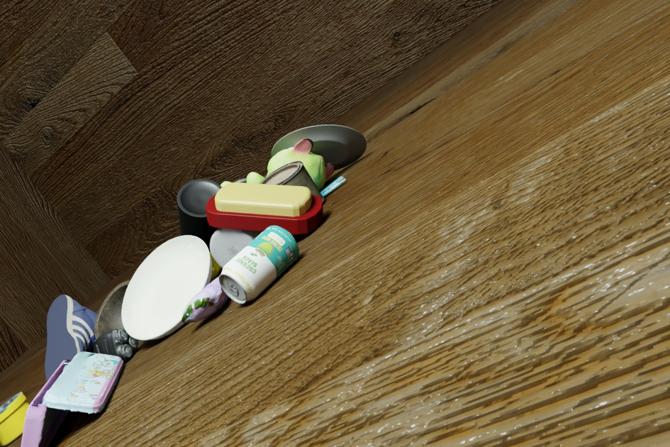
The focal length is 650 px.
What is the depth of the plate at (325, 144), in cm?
121.8
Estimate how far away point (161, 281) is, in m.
0.996
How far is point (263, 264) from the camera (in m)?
0.777
